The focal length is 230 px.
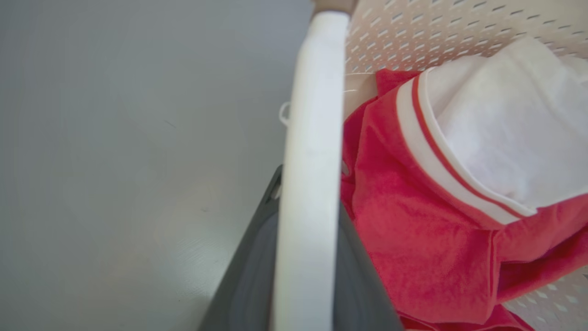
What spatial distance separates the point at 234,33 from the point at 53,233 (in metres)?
0.39

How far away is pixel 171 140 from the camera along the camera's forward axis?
32.8cm

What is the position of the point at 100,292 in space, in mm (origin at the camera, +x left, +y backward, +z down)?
(277, -308, 195)

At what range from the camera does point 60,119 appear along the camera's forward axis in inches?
11.48

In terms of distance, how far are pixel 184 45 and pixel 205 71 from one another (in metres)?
0.05

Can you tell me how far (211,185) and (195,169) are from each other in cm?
3.4

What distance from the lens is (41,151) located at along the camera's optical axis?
287mm

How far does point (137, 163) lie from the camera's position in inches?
12.53

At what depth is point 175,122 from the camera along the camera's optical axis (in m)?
0.33

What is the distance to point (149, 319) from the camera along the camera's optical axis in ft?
1.05

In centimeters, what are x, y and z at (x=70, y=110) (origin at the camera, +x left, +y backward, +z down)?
(30.4, -29.5, -6.6)

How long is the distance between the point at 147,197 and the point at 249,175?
0.15m

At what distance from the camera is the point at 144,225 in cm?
32.2

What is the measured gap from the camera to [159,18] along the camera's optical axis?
31.7cm

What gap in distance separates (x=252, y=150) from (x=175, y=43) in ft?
0.63

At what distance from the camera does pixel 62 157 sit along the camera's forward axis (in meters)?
0.29

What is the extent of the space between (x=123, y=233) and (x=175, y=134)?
0.531 feet

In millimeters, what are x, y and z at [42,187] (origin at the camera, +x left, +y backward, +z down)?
(341, -288, 41)
